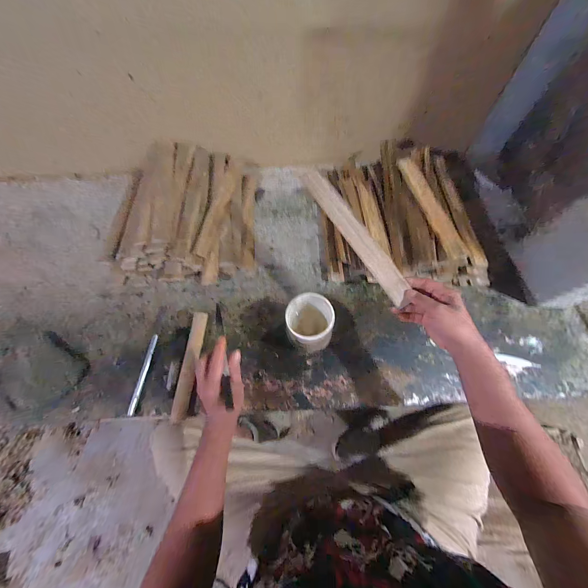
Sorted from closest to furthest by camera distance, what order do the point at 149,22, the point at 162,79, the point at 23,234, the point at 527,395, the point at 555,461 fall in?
the point at 555,461, the point at 527,395, the point at 149,22, the point at 162,79, the point at 23,234

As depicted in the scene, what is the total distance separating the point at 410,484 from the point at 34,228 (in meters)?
1.176

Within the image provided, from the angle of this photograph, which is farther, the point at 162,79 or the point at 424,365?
the point at 162,79

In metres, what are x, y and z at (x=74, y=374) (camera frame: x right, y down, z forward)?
(-0.479, 0.175, 0.551)

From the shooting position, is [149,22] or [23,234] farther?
[23,234]

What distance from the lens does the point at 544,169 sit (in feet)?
2.186

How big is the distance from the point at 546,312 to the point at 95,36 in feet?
4.105

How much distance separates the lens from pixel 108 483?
889 mm

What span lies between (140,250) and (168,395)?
0.348 m

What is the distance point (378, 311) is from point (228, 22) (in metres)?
0.755

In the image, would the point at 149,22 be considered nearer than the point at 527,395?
No

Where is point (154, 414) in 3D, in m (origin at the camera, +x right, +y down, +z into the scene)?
(-0.289, 0.249, 0.524)

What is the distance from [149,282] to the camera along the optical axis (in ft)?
2.152

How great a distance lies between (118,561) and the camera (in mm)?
802

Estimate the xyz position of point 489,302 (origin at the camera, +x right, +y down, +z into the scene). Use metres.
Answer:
(0.476, 0.022, 0.615)

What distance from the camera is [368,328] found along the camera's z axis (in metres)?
0.608

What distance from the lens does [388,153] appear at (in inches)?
27.56

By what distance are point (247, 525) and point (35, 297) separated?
73.5 cm

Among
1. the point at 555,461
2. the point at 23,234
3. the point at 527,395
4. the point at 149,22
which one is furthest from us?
the point at 23,234

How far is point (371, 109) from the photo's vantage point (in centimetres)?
73.8

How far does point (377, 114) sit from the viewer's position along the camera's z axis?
0.749 meters

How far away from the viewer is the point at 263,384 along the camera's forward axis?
548mm

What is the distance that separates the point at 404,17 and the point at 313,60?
0.739 ft
